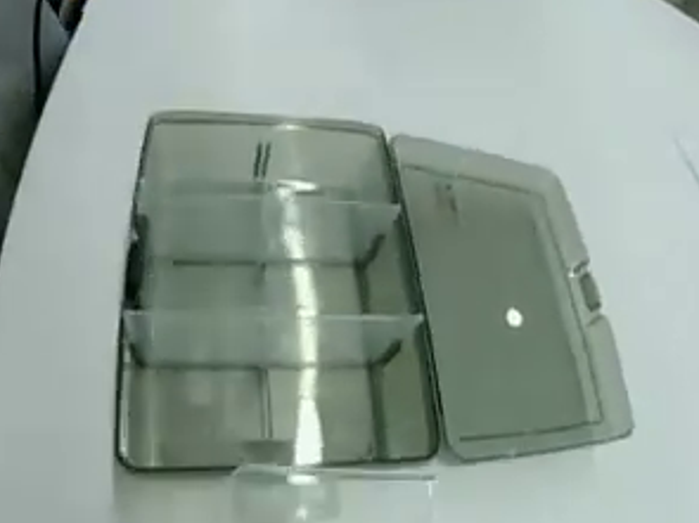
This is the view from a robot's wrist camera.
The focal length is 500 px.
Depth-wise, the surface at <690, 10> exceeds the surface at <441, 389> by 267.4 centimeters.
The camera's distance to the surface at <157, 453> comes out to 18.6 centimeters.
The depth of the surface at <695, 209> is 39.1 centimeters.
